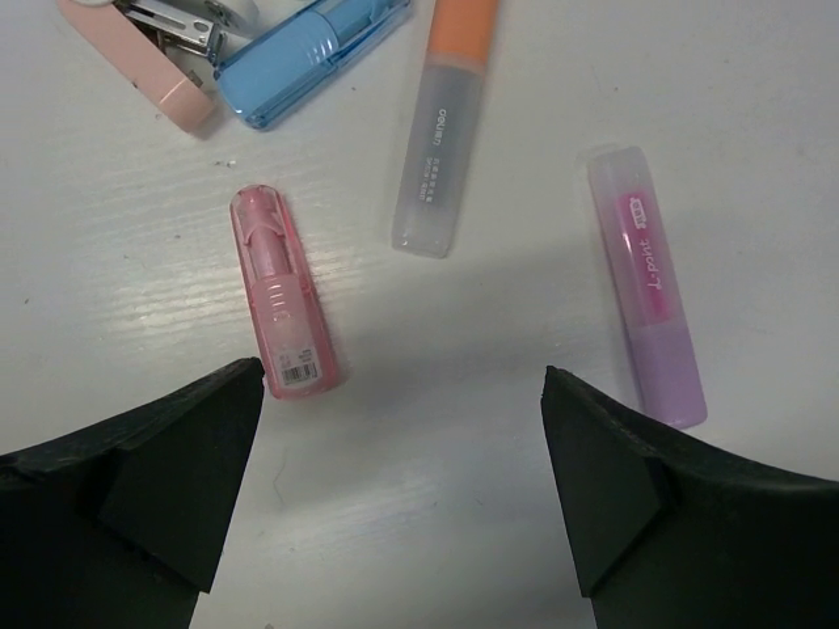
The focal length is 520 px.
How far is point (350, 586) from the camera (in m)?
0.216
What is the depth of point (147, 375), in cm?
20.6
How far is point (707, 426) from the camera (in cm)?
22.6
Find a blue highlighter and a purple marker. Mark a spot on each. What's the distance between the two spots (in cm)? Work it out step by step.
Blue highlighter: pixel (266, 79), depth: about 19.2 cm
Purple marker: pixel (619, 176), depth: about 21.5 cm
Offset in the image plane: about 14.4 cm
Depth offset = 21.5 - 19.2 = 2.3 cm
Total distance = sqrt(offset in the image plane^2 + depth offset^2) = sqrt(14.4^2 + 2.3^2) = 14.6 cm
